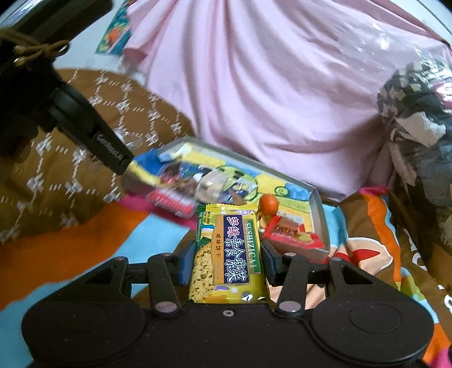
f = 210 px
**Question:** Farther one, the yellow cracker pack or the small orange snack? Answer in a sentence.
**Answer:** That's the small orange snack.

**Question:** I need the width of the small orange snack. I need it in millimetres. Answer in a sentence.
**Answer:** It measures about 32 millimeters.

